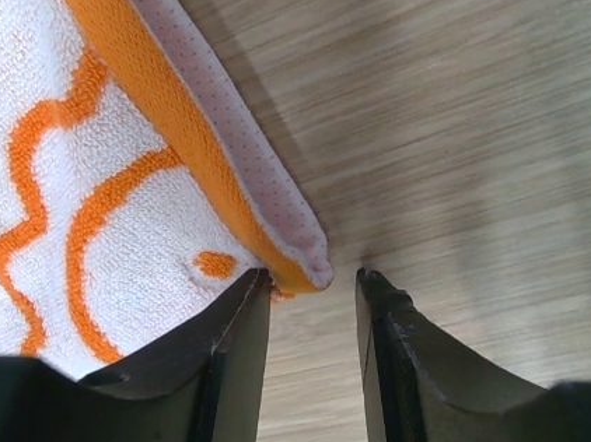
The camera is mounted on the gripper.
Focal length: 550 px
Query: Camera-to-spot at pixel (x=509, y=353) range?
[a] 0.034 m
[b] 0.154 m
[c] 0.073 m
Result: b
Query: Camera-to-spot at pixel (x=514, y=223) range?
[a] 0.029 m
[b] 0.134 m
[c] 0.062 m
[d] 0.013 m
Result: b
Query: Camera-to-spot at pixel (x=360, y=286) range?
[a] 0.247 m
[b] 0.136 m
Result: b
